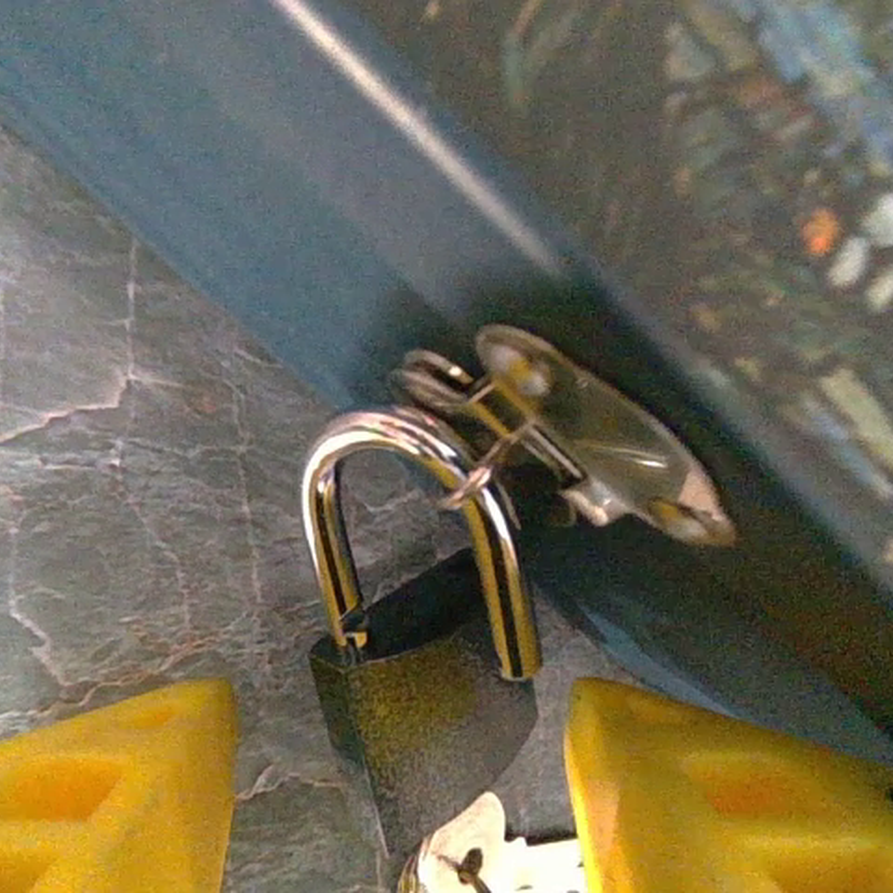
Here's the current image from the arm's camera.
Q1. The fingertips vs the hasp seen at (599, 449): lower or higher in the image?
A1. lower

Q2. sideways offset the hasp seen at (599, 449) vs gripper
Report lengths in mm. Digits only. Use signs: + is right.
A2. 17

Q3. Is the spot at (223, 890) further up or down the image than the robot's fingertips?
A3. down

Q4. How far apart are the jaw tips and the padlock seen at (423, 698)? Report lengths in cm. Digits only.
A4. 0.5

